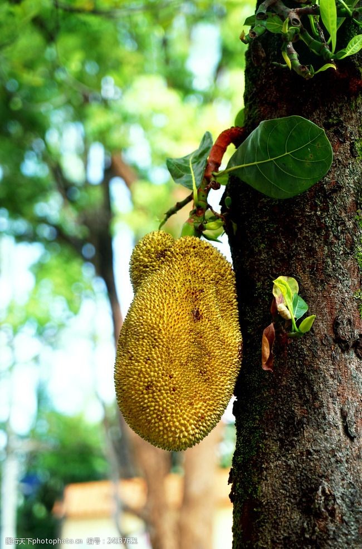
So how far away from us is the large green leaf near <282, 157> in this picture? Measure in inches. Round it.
Its depth is about 44in.
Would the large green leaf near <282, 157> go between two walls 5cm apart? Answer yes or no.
No
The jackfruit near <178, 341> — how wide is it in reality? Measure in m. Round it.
About 0.16m across.
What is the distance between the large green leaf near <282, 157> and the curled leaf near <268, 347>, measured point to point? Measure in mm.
They're about 248mm apart.
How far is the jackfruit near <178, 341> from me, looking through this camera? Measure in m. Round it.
Estimated at 1.13m.
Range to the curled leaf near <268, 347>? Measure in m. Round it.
About 1.08m from the camera.
